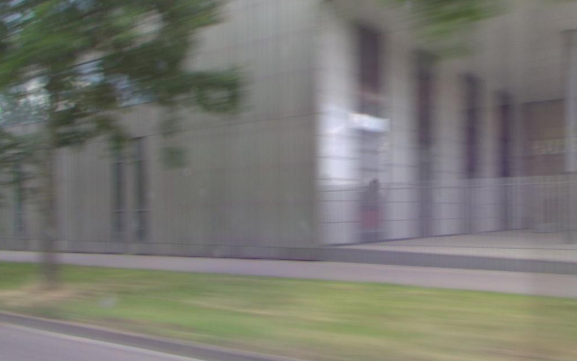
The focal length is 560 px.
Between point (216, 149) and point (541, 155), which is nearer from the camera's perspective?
point (216, 149)

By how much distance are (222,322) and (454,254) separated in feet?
24.5

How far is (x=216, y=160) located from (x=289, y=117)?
3.35 m

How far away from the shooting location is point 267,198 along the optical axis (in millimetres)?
17488

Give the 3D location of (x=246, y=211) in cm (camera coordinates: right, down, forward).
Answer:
(-126, 94, 1802)

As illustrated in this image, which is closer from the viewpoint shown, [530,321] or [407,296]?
[530,321]

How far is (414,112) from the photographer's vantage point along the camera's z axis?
2012cm

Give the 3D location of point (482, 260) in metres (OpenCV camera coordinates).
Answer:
(4.58, 1.81, 12.66)

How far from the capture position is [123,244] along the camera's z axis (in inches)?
878

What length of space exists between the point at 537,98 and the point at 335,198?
1693 cm

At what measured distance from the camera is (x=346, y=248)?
1539cm

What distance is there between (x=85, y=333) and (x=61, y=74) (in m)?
7.74

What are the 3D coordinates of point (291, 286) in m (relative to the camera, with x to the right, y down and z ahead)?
(0.07, 2.03, 11.23)

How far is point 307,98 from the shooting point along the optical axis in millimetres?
16486

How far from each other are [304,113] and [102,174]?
1029cm

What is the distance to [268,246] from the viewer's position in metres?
17.4

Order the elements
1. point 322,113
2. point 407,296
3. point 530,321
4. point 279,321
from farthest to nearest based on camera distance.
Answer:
point 322,113, point 407,296, point 279,321, point 530,321

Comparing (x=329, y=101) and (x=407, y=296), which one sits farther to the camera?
(x=329, y=101)

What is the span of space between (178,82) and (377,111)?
922 cm

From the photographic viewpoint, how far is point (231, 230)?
18.4 meters

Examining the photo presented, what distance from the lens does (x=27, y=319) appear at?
29.9 ft

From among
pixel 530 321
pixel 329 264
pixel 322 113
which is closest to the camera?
pixel 530 321

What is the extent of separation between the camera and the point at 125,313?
882 cm
